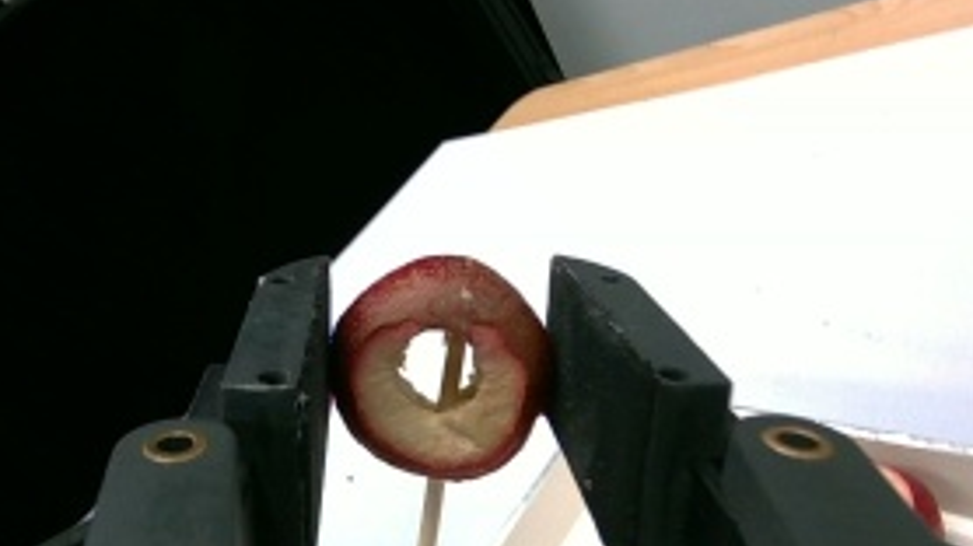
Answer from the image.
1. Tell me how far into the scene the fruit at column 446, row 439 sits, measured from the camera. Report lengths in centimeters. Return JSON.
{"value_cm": 8.3}
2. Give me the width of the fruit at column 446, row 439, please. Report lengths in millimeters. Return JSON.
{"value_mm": 25}
